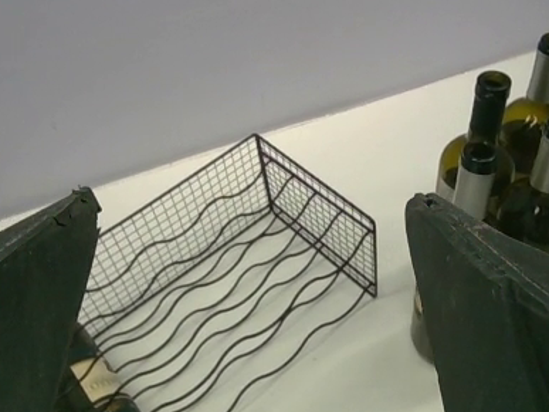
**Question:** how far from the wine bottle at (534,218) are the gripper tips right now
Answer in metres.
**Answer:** 0.418

